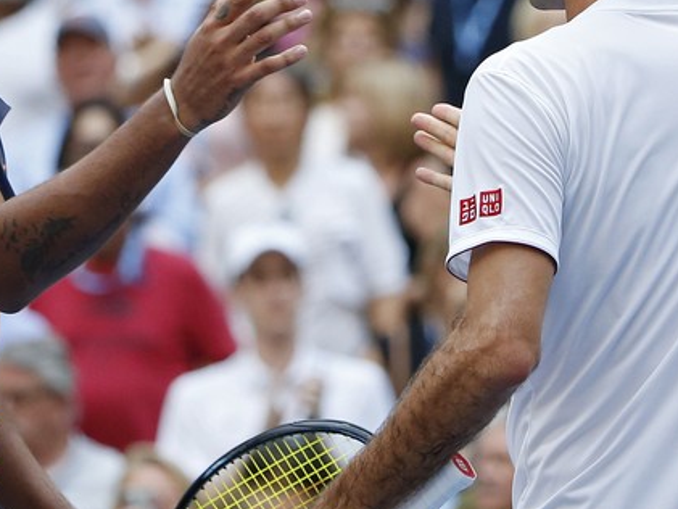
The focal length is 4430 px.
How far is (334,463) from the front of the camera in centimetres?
826

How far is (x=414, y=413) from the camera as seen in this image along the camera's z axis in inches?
274

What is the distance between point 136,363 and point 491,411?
9.86 m

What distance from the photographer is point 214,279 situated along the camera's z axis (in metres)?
18.4

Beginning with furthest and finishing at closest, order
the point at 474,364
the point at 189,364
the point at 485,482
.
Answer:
1. the point at 189,364
2. the point at 485,482
3. the point at 474,364

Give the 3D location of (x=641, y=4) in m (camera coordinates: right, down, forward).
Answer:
(0.49, -0.41, 7.20)

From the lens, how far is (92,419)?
16559 mm

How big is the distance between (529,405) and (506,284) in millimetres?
513

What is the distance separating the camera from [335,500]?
719cm

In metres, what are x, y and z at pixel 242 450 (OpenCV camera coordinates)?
(-0.18, 0.36, 8.12)

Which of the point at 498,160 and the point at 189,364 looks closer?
the point at 498,160

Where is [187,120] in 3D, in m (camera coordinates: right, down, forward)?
(-0.25, -0.22, 7.28)

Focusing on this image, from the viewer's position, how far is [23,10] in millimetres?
20654

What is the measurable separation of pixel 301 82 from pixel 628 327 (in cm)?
1187

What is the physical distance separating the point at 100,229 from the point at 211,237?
37.1 feet

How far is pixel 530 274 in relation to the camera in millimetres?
6823

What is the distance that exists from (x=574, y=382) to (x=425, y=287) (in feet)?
32.8

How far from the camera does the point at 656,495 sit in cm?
699

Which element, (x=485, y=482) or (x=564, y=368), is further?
(x=485, y=482)

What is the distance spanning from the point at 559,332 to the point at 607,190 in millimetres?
267

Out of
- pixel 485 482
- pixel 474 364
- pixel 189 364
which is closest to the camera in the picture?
pixel 474 364

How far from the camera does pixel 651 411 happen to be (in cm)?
701

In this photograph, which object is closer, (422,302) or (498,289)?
(498,289)
